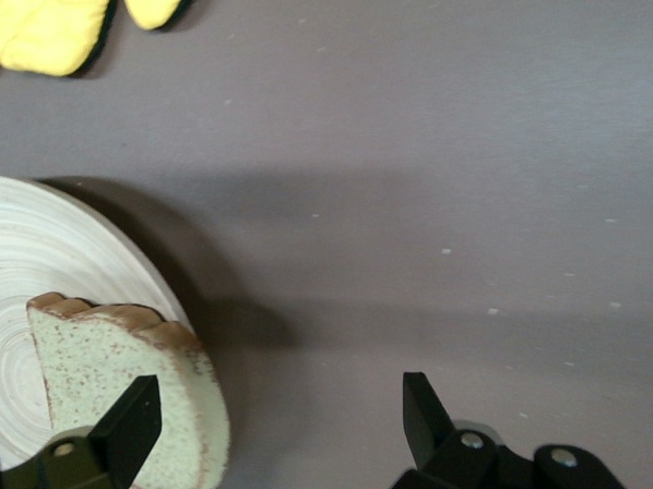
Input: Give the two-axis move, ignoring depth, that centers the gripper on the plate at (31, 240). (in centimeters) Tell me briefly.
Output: Approximately 15.8 cm left and 4.1 cm up.
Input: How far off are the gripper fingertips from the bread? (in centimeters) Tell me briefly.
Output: Something like 13.7 cm.
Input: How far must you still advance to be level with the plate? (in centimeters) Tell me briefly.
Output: Looks like 9.9 cm.
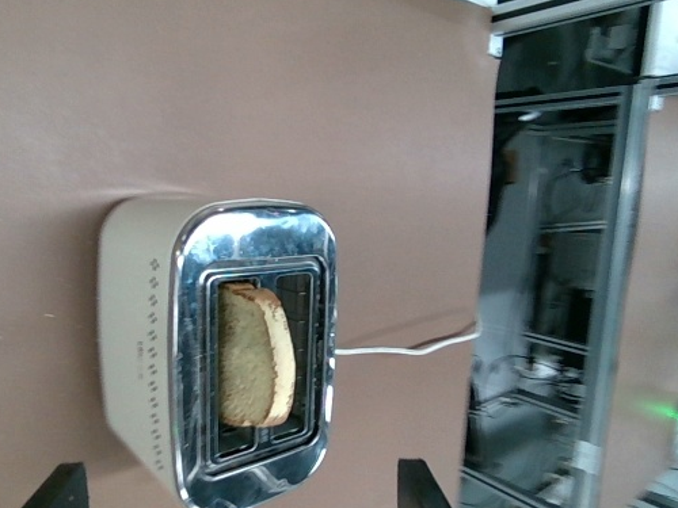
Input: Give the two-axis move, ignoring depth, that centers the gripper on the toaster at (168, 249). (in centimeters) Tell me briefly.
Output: Approximately 6.3 cm left and 5.7 cm up.
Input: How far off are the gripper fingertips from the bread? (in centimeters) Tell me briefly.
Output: Something like 21.1 cm.
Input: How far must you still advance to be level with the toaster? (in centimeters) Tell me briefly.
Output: Looks like 20.5 cm.
